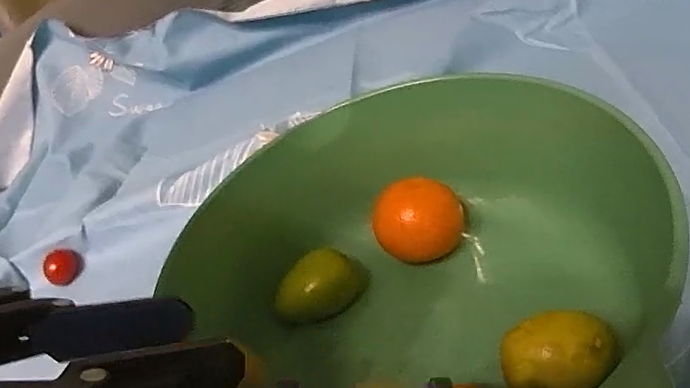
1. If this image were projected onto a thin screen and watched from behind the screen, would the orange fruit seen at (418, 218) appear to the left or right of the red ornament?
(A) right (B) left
B
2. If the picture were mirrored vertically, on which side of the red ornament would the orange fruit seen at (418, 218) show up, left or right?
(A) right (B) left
A
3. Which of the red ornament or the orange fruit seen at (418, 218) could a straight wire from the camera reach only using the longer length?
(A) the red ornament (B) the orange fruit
A
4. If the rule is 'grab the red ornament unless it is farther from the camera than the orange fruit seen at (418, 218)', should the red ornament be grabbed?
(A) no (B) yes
A
